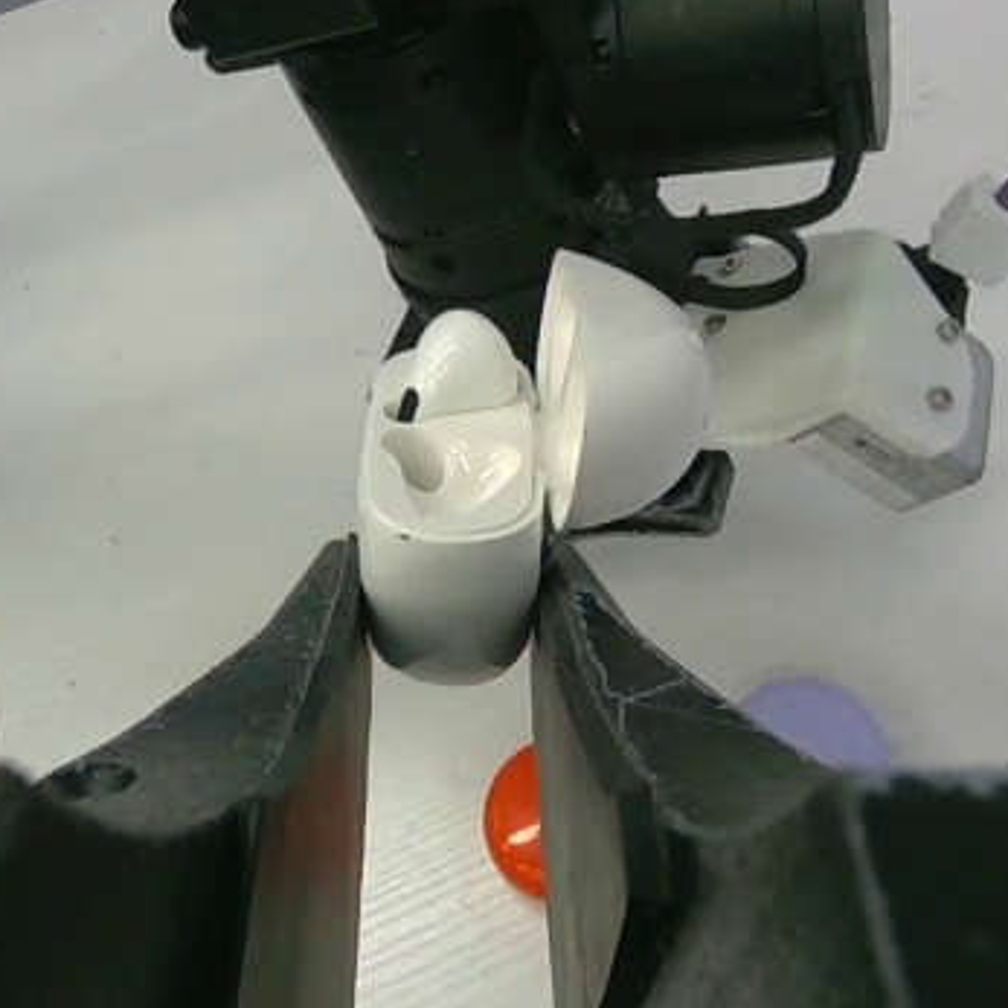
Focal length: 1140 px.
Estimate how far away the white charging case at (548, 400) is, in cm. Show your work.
True size ≈ 4.6 cm
Edge pixels: (369, 601), (650, 288)
Size in the image = √((650 - 369)² + (601 - 288)²) = 421 px
Depth = focal length × true size / size in the image = 1140 × 4.6 / 421 = 12.5 cm
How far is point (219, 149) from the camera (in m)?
0.556
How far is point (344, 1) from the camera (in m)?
0.193
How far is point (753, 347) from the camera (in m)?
0.262
